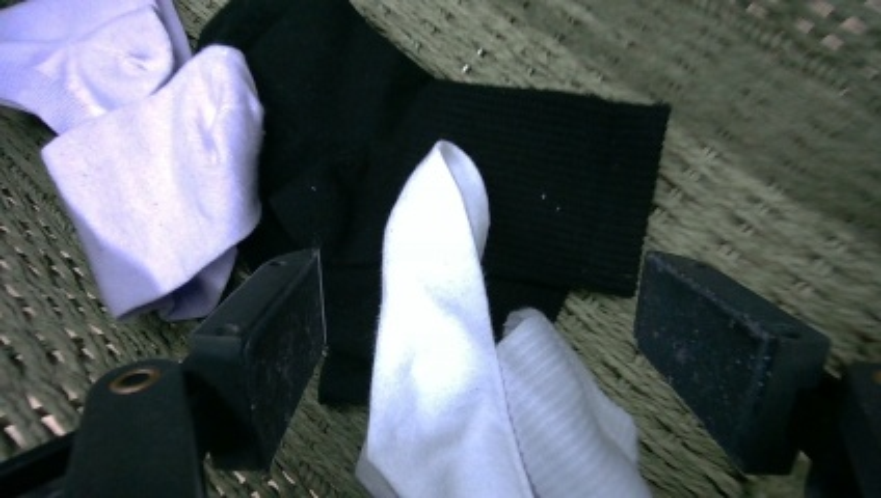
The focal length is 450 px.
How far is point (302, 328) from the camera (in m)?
0.085
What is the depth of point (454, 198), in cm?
15.5
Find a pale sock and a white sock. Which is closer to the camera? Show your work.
Pale sock: pixel (574, 428), depth ~ 13.5 cm
White sock: pixel (154, 164), depth ~ 17.6 cm
Comparison: 13.5 < 17.6
Closer: pale sock
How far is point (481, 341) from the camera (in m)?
0.146
